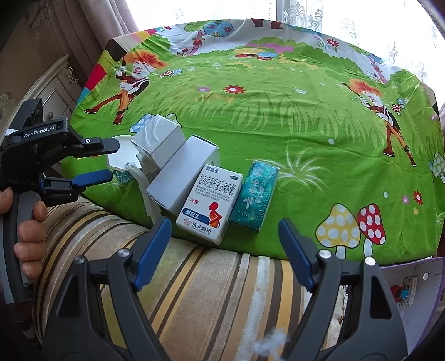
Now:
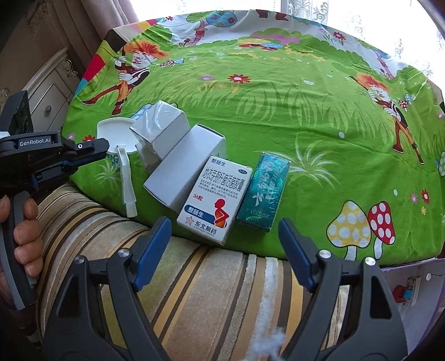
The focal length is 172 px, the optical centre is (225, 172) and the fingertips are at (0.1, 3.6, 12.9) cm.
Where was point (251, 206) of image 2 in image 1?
[242, 209]
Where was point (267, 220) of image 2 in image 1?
[256, 221]
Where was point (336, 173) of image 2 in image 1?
[325, 178]
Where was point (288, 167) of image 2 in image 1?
[277, 173]
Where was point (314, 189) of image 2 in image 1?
[303, 193]
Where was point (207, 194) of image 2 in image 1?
[203, 198]
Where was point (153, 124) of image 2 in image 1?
[151, 137]
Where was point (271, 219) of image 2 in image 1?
[260, 220]
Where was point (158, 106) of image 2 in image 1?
[156, 120]
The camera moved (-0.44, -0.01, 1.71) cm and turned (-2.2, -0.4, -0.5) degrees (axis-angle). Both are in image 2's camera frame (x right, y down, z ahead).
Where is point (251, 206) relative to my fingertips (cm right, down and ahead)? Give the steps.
Same point in image 1: (242, 209)
Lens distortion: small
Without the rotation = (242, 209) rotated by (2.2, 0.4, 0.5) degrees = (243, 202)
Shift in x = 243 - 251 = -8 px, too small to triangulate
Depth: about 14.3 cm
Right of the camera = (x - centre x) * depth / focal length = (251 - 225) * 14.3 / 172 = 2.2 cm
Down from the camera = (y - centre y) * depth / focal length = (206 - 172) * 14.3 / 172 = 2.8 cm
Offset = (right, down, depth) - fingertips = (2.2, 2.8, 14.3) - (0.1, 3.6, 12.9) = (2.1, -0.8, 1.4) cm
Would closing now pinch that exact spot? no
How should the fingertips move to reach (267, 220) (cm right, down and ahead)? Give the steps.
Same point in image 1: (256, 221)
Lens distortion: small
Without the rotation = (256, 221) rotated by (2.2, 0.4, 0.5) degrees = (257, 214)
Shift in x = 257 - 267 = -10 px
Pixels from centre = 257 - 225 = 32 px
Depth = (focal length * move right - pixels from centre * move ahead) / shift = (172 * (-0.44) - 32 * 1.71) / (-10) = (-75.68 - 54.72) / (-10) = -130.4 / (-10) = 13.0 cm
Right of the camera: about 3.4 cm
Down from the camera: about 3.8 cm
Offset = (right, down, depth) - fingertips = (3.4, 3.8, 13.0) - (0.1, 3.6, 12.9) = (3.3, 0.2, 0.1) cm
Would closing now pinch that exact spot? maybe
